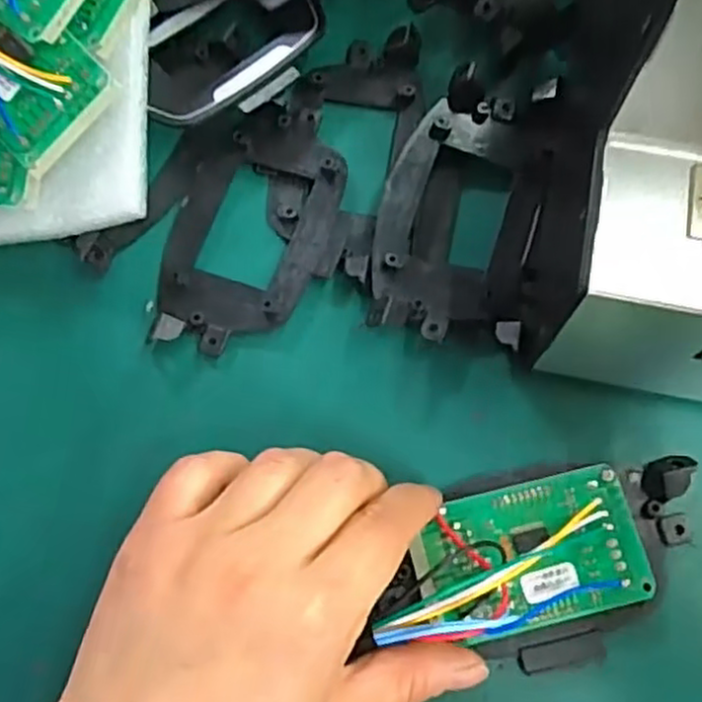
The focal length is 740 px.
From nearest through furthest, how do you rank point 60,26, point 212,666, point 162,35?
point 212,666 → point 60,26 → point 162,35

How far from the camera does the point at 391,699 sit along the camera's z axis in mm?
228

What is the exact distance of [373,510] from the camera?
231mm

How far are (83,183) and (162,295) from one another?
0.053 metres

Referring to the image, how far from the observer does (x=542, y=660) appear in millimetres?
254

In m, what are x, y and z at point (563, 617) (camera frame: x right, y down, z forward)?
(0.074, 0.094, 0.254)

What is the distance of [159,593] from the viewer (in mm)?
208

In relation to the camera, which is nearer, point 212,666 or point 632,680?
point 212,666

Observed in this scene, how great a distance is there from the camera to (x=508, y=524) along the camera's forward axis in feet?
0.868

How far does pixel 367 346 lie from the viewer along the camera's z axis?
11.63 inches

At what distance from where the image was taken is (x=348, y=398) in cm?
29.1

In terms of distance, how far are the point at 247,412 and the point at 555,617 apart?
13.7cm

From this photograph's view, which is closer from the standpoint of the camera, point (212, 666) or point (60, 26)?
point (212, 666)

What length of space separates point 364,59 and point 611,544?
0.771 ft

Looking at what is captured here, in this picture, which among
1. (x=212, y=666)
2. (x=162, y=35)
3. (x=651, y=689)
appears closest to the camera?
(x=212, y=666)

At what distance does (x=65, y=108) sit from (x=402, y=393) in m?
0.173

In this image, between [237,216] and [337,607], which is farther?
[237,216]

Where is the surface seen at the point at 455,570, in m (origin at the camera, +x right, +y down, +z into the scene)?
(0.037, 0.078, 0.257)

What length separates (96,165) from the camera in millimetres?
296

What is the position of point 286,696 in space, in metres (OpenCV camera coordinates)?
(-0.017, 0.094, 0.196)

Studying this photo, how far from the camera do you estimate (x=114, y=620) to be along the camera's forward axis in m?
0.215

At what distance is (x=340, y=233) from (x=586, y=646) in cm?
18.4

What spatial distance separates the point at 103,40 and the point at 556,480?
0.253 meters
